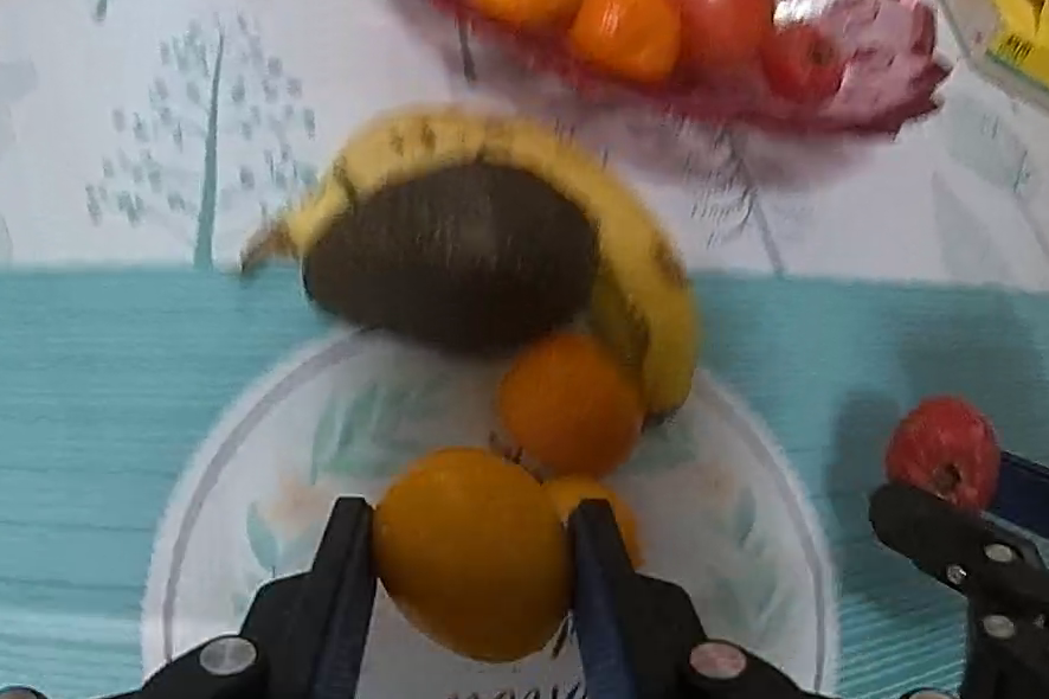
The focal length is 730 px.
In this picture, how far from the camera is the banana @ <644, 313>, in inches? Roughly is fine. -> 8 inches.
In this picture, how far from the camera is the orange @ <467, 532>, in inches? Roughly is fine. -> 4 inches.
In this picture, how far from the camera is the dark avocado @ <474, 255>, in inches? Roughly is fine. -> 7 inches.
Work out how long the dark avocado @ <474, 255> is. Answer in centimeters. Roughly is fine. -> 7 centimeters.
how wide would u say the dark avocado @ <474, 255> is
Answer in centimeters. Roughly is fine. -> 5 centimeters.
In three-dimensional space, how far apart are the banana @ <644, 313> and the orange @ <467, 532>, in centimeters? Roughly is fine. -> 12 centimeters.
